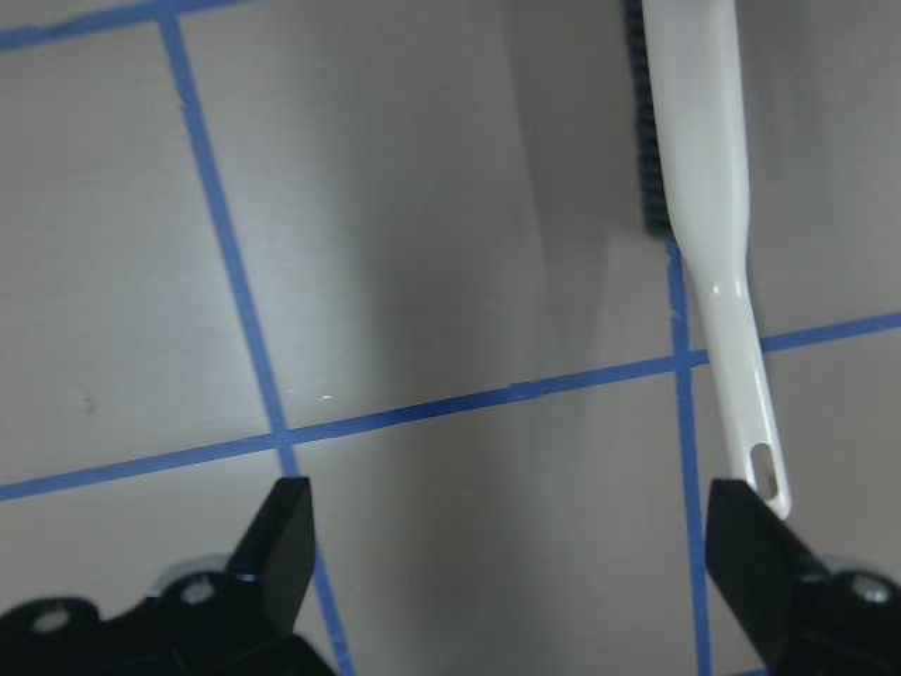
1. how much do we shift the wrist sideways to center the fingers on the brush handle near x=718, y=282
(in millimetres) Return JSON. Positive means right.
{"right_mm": 106}
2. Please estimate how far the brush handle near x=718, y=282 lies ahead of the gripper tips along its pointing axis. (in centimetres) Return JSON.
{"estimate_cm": 16.6}
